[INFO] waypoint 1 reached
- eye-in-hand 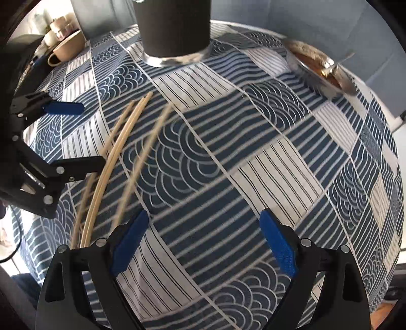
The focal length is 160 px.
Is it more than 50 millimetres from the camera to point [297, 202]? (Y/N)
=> Y
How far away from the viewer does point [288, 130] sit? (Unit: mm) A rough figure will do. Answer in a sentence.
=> The scene depth at point [288, 130] is 146 millimetres.
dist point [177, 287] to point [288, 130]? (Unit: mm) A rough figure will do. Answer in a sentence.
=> From point [177, 287] to point [288, 130] it is 182 millimetres.
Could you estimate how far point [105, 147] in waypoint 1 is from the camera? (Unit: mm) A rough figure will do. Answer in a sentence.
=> The depth of point [105, 147] in waypoint 1 is 137 millimetres.
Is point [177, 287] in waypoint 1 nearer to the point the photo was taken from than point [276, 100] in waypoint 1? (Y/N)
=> Y
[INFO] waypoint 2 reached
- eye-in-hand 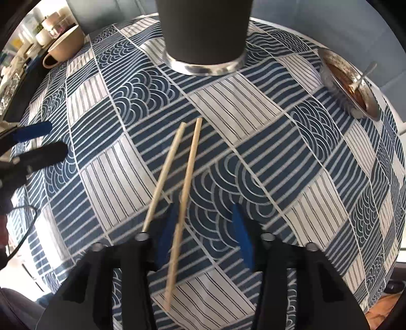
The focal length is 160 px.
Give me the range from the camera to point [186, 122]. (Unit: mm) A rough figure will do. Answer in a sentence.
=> The distance from the camera to point [186, 122] comes out to 146 millimetres.
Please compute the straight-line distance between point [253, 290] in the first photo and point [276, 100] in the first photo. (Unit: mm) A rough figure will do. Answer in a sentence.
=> From point [253, 290] in the first photo to point [276, 100] in the first photo it is 200 millimetres.
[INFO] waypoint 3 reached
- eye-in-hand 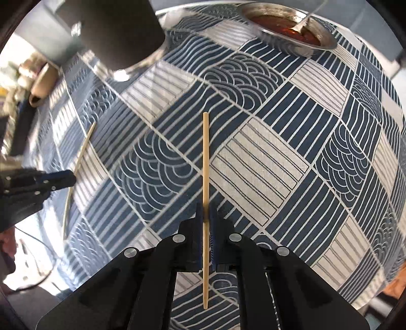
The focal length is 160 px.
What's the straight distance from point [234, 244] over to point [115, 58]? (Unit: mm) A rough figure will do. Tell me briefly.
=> Straight-line distance, point [234, 244] to point [115, 58]: 241 millimetres.
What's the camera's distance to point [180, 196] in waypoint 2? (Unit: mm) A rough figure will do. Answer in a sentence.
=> Looking through the camera, point [180, 196] in waypoint 2 is about 130 millimetres away.
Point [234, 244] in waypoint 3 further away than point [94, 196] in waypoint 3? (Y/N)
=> N
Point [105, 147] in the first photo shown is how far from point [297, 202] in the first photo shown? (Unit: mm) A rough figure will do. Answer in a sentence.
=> From point [297, 202] in the first photo shown to point [105, 147] in the first photo shown it is 194 millimetres.
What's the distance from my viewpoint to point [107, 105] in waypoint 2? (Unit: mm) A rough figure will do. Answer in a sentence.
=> From the look of it, point [107, 105] in waypoint 2 is 155 millimetres from the camera.
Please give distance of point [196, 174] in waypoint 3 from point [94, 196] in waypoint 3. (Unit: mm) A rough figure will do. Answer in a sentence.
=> Taking depth into account, point [196, 174] in waypoint 3 and point [94, 196] in waypoint 3 are 130 millimetres apart.
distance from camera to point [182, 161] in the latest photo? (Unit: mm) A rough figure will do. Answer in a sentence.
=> The distance between the lens and point [182, 161] in the latest photo is 143 millimetres.
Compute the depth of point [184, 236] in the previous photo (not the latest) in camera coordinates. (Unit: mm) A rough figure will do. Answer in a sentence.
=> In camera coordinates, point [184, 236] in the previous photo (not the latest) has a depth of 122 millimetres.
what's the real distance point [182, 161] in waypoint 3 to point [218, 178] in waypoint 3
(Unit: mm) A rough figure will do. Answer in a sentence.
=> The distance from point [182, 161] in waypoint 3 to point [218, 178] in waypoint 3 is 36 millimetres.
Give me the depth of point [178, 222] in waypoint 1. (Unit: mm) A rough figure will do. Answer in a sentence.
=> Measured from the camera, point [178, 222] in waypoint 1 is 116 millimetres away.
